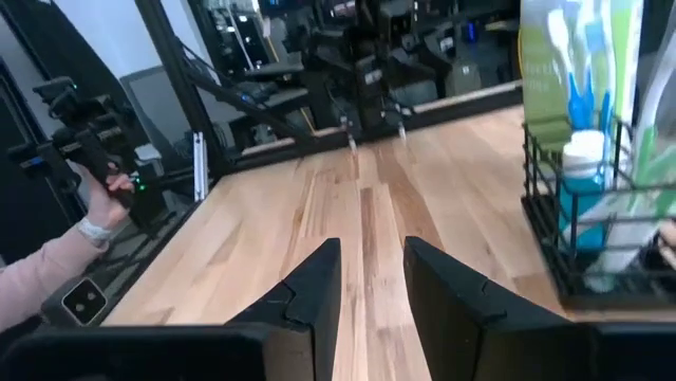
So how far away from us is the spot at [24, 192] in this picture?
~90.7 in

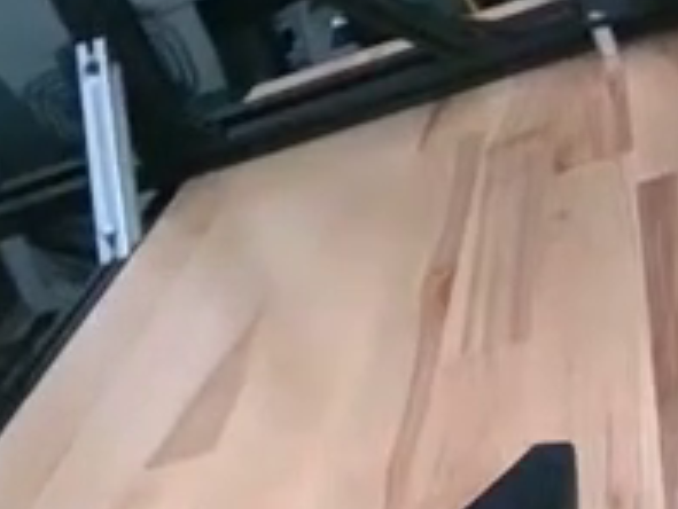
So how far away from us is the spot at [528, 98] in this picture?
~26.6 in

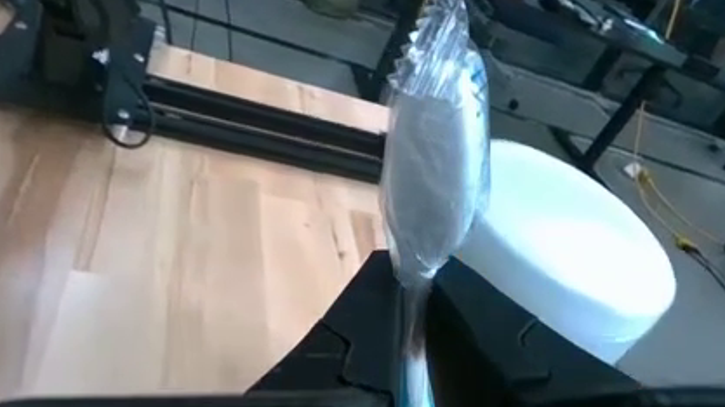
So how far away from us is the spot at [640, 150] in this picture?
~150.7 in

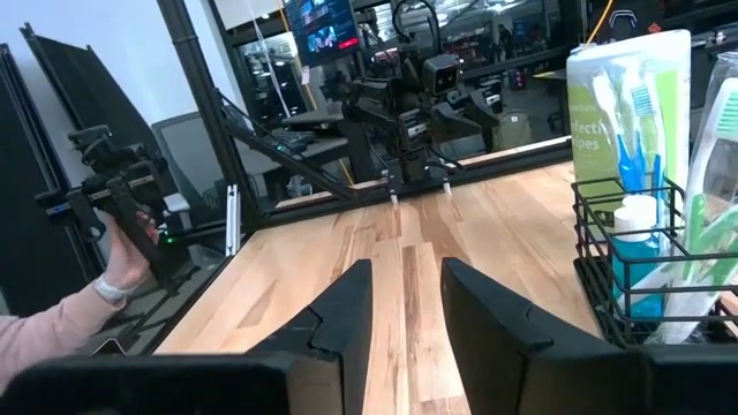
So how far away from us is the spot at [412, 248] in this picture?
~21.5 in

